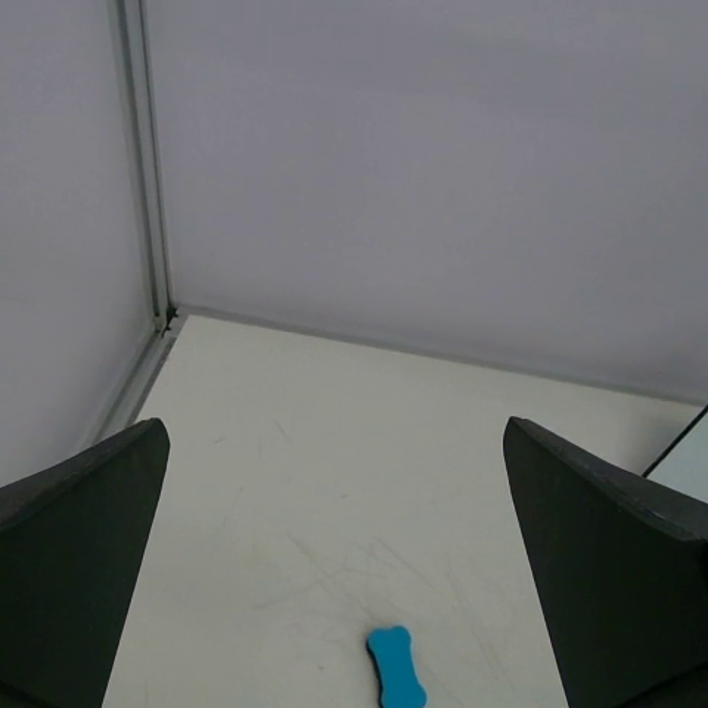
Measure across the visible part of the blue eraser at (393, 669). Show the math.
True size: about 3.3 cm
Endpoints: (378, 673), (414, 664)
Size in pixels = sqrt((414 - 378)^2 + (673 - 664)^2) = 37 px
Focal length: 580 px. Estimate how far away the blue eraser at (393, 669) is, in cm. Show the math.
Distance from the camera = focal length * true size / size in pixels = 580 * 3.3 / 37 = 51.7 cm
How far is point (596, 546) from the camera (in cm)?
9.7
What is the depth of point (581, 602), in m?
0.103
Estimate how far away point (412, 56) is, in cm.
58.8
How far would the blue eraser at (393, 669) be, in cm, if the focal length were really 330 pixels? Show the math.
Distance from the camera = focal length * true size / size in pixels = 330 * 3.3 / 37 = 29.4 cm
